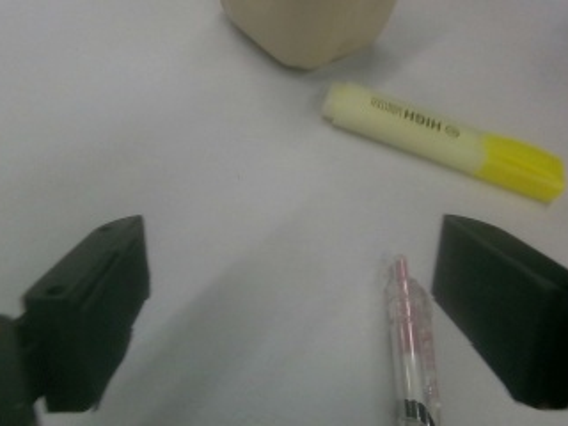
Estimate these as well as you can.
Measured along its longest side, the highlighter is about 5 inches.
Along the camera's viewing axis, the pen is 6 inches out.
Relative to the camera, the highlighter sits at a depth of 7 inches.
